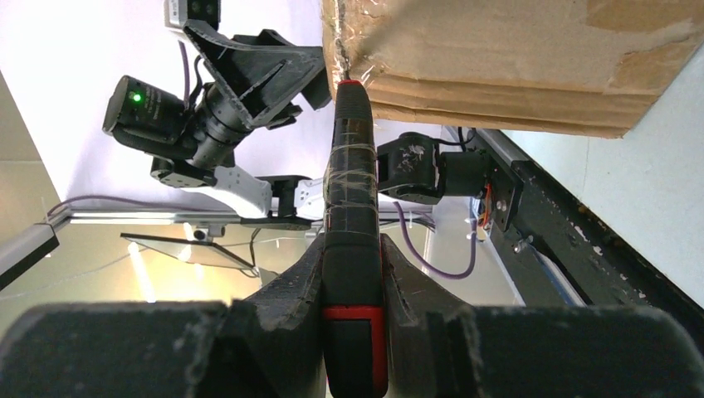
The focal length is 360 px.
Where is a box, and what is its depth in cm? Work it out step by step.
Position in the image: (541, 65)
Edges: (328, 68), (681, 68)
Apparent span = 681 - 328 = 353 px
Physical span: about 20.5 cm
Distance = focal length * physical span / apparent span = 360 * 20.5 / 353 = 20.9 cm
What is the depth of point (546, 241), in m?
0.348
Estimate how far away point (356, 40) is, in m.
0.208
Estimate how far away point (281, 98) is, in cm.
28.9
